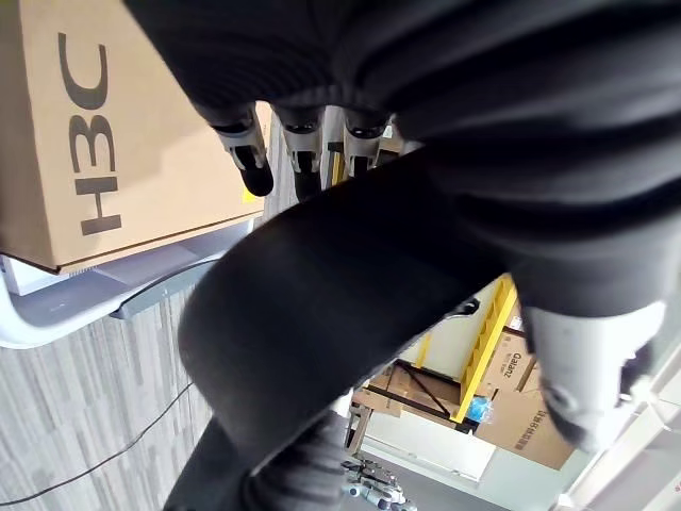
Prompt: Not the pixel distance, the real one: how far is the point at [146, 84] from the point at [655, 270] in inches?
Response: ~14.8 in

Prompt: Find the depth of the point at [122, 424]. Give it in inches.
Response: ~42.4 in

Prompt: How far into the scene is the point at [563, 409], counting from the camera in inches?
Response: ~4.4 in

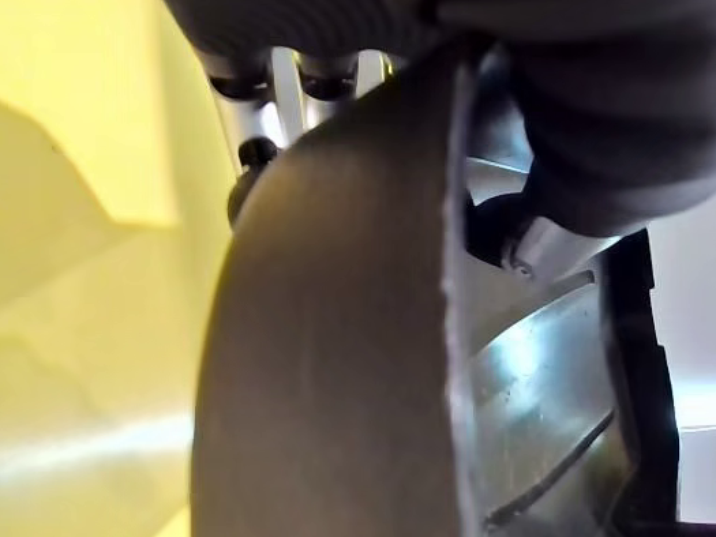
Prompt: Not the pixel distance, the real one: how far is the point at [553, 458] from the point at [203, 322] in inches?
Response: ~7.4 in

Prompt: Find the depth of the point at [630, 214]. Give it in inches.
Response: ~2.9 in

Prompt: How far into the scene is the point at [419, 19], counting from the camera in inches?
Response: ~2.5 in

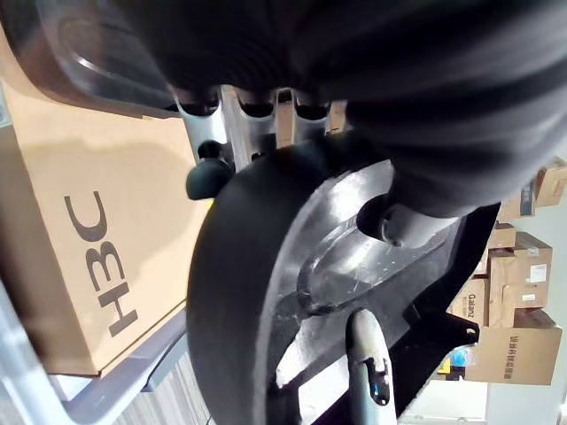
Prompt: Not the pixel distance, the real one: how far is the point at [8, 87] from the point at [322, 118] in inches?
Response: ~11.1 in

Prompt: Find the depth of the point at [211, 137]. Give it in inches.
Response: ~4.8 in

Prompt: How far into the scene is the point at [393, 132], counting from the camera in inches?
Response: ~2.7 in

